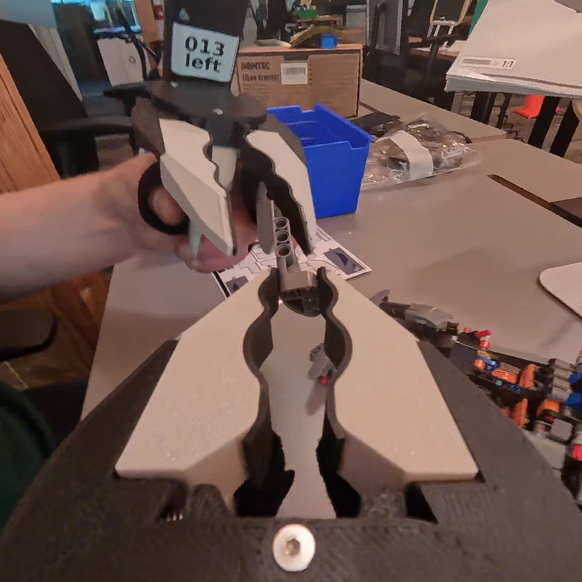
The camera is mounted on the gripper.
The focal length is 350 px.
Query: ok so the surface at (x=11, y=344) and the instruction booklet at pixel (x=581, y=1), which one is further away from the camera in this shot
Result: The surface at (x=11, y=344) lies farther out.
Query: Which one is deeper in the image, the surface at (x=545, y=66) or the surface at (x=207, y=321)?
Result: The surface at (x=545, y=66) is more distant.
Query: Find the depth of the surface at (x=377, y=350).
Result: Roughly 0.090 m.
